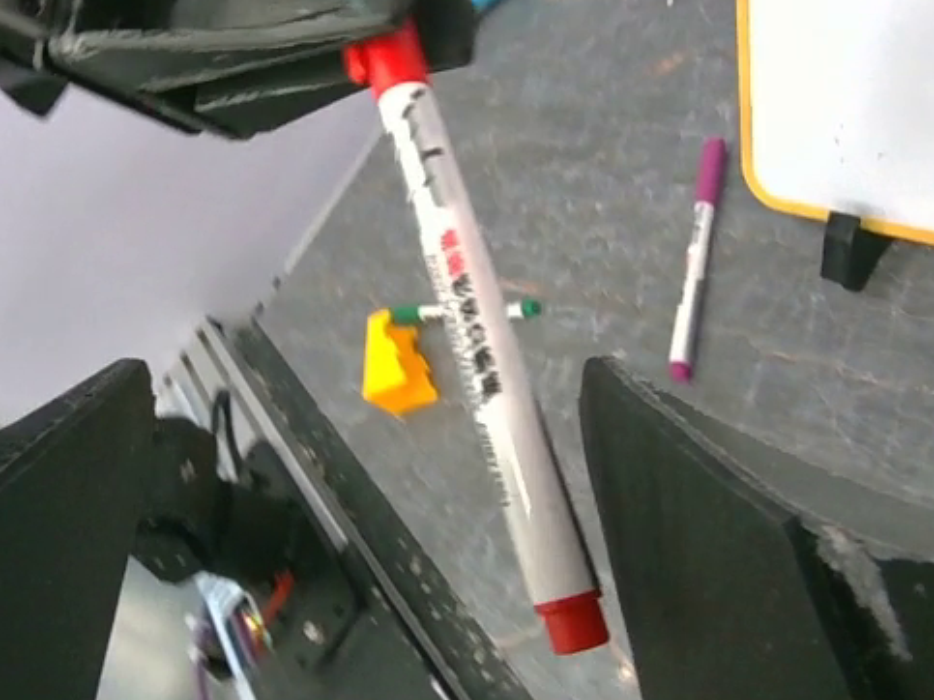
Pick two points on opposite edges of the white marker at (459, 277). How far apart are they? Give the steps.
Actual size ≈ 10.8 cm
Edge pixels: (378, 39), (587, 648)
Size in pixels = √((587 − 378)² + (648 − 39)²) = 644 px
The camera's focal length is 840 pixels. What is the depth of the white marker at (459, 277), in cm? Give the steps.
Depth = focal length × actual size ÷ size in pixels = 840 × 10.8 ÷ 644 = 14.1 cm
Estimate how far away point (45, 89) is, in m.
0.298
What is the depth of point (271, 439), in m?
0.662
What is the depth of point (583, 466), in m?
0.114
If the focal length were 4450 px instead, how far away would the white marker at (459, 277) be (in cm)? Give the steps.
Depth = focal length × actual size ÷ size in pixels = 4450 × 10.8 ÷ 644 = 74.6 cm
